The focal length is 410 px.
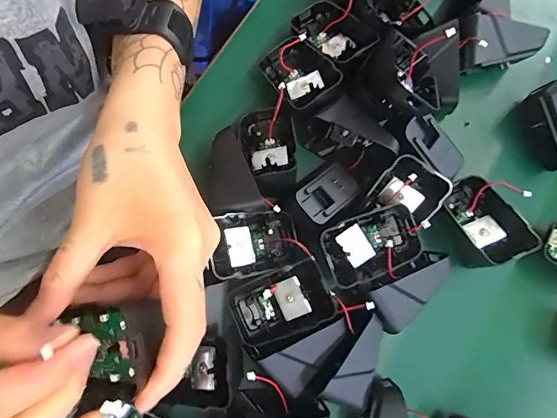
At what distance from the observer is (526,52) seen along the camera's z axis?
14.47 inches

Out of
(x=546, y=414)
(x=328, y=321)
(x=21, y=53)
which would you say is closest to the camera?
(x=21, y=53)

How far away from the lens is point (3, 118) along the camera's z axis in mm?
232

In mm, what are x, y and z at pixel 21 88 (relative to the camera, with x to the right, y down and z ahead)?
(-152, -71, 223)

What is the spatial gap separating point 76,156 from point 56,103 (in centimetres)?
5.8

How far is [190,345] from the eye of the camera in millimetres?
184

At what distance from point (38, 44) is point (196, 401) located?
23.5cm

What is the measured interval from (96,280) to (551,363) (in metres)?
0.364

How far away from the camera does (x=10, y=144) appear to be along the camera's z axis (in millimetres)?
262

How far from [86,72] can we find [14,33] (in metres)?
0.070

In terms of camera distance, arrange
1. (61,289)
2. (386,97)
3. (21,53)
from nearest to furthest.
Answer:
(61,289)
(21,53)
(386,97)

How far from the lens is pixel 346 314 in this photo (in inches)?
11.29

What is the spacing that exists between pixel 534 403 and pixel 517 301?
0.079m

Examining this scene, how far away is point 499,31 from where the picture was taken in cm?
36.0

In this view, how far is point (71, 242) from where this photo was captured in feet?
0.616

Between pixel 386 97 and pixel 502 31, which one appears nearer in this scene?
pixel 386 97

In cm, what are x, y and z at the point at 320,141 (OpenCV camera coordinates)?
(3.3, -5.7, 35.6)

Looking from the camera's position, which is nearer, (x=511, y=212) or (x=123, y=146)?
(x=123, y=146)

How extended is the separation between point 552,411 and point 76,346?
36.8 centimetres

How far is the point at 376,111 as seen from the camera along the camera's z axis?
0.328 m

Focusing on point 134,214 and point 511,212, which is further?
point 511,212

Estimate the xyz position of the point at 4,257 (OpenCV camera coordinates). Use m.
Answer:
(-0.251, 0.045, 0.343)

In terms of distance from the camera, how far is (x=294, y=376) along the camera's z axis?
276 mm
